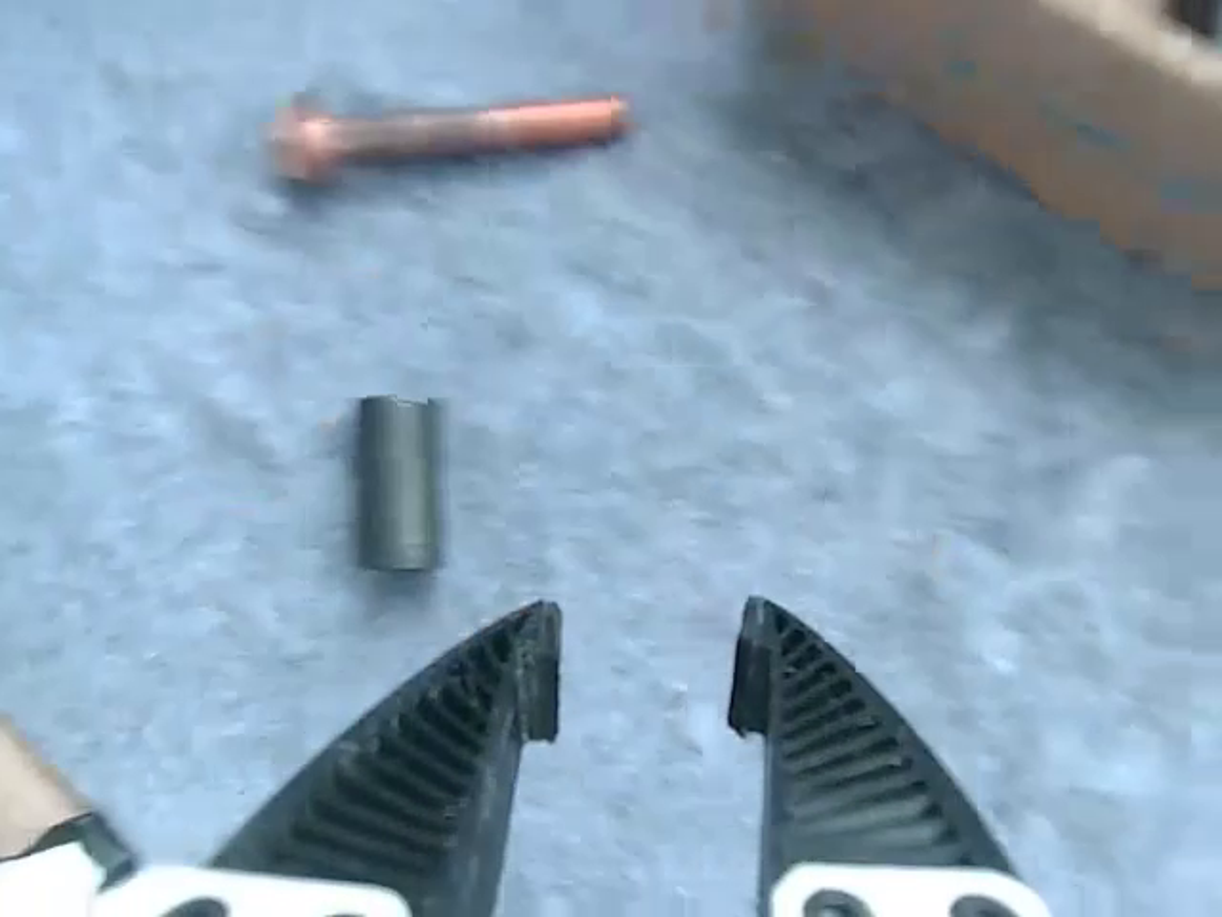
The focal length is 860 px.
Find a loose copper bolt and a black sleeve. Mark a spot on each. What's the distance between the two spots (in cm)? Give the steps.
Loose copper bolt: at (449, 130), depth ≈ 18.0 cm
Black sleeve: at (398, 484), depth ≈ 16.8 cm
Gap in the image plane ≈ 7.4 cm
Depth gap = 18.0 - 16.8 = 1.2 cm
Total distance = √(gap in the image plane² + depth gap²) = √(7.4² + 1.2²) = 7.5 cm
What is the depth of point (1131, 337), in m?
0.175
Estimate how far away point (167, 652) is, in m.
0.181
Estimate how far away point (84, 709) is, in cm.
18.1
